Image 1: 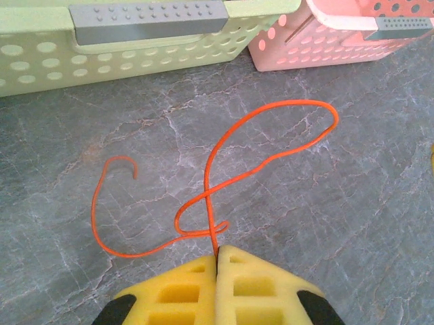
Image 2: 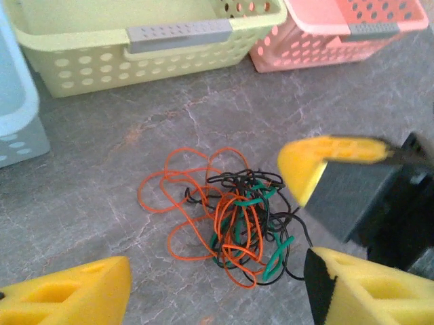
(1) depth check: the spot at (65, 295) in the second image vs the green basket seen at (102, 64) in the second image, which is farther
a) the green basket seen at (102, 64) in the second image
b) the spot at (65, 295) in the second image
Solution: a
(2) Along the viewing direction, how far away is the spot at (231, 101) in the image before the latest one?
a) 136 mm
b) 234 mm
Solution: b
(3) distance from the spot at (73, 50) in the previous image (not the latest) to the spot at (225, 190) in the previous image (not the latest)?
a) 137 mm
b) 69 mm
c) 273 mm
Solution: a
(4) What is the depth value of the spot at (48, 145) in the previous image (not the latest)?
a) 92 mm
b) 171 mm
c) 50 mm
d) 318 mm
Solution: b
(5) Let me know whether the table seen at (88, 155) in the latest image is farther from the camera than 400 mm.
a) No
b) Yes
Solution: a
